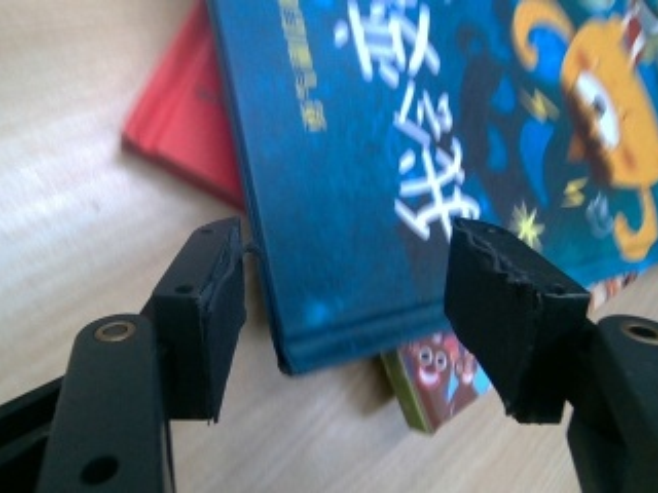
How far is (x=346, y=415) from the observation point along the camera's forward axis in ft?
0.48

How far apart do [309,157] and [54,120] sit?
7.1 centimetres

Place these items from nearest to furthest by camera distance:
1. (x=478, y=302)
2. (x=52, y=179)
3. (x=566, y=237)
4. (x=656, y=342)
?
(x=656, y=342)
(x=478, y=302)
(x=52, y=179)
(x=566, y=237)

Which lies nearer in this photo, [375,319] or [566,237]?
[375,319]

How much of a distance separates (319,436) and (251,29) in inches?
4.95

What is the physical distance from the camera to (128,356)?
62 mm

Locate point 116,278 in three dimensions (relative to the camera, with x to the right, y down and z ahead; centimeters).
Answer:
(-5.8, 0.9, 11.9)

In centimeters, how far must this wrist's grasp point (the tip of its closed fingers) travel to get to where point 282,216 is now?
2.2

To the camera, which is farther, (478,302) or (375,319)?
(375,319)

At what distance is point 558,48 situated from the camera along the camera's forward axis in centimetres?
19.7

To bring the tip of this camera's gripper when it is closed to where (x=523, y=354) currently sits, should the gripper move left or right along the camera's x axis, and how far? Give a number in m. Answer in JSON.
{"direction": "right", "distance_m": 0.029}

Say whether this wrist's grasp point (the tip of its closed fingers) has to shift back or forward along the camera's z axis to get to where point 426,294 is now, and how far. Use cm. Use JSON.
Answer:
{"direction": "forward", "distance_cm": 2.2}

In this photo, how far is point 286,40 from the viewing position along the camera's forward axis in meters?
0.13

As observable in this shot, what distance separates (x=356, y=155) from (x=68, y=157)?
0.262 feet

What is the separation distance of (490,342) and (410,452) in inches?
3.51

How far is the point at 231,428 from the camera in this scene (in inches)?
5.02

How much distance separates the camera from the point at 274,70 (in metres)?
0.13

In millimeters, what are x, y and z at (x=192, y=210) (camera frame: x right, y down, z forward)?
(-41, -11, 133)

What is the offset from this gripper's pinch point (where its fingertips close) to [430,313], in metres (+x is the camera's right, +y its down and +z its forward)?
(0.028, 0.018, 0.025)

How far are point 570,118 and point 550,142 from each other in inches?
0.78

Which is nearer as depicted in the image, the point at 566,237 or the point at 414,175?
the point at 414,175

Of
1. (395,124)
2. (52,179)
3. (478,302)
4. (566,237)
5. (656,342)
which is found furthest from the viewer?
(566,237)

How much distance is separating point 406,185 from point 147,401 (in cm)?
10.3

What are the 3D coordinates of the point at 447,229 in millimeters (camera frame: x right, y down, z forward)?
(38, -6, 147)

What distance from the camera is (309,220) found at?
127 mm

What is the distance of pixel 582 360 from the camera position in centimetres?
7.2

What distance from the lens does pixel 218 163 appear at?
0.13 metres
